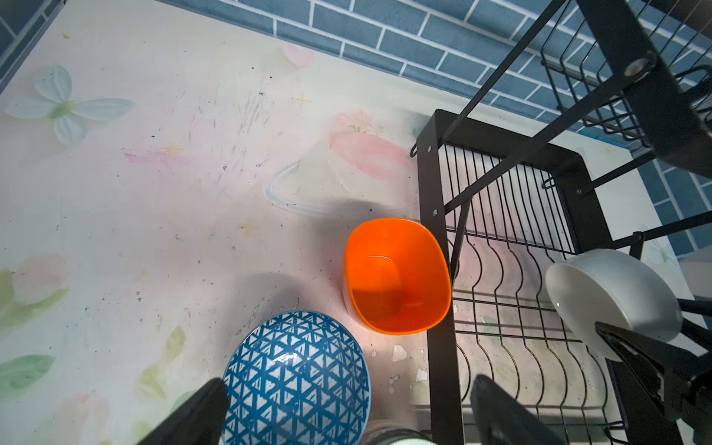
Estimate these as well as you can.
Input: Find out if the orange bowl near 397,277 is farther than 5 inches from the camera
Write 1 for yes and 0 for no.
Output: 1
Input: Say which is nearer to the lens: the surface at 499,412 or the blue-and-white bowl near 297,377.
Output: the surface at 499,412
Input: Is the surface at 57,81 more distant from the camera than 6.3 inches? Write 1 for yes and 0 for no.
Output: 1
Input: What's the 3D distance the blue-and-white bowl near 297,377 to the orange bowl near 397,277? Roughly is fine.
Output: approximately 6 inches
